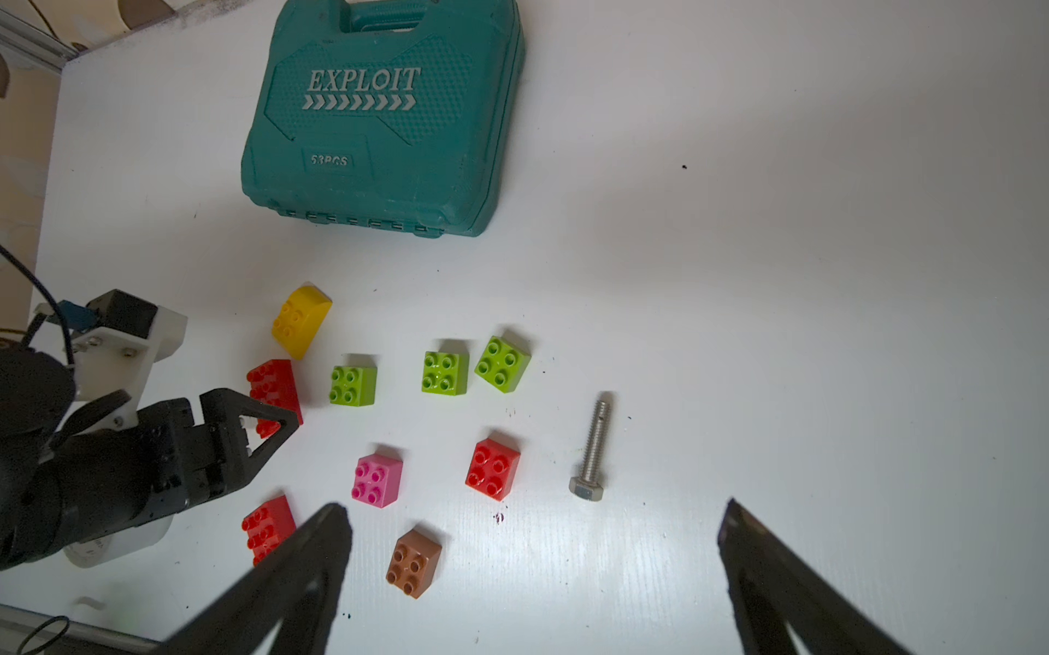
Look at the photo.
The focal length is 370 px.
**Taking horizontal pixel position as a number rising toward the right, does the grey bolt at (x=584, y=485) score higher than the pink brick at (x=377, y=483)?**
Yes.

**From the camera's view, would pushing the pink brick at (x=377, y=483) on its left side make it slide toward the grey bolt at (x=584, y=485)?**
Yes.

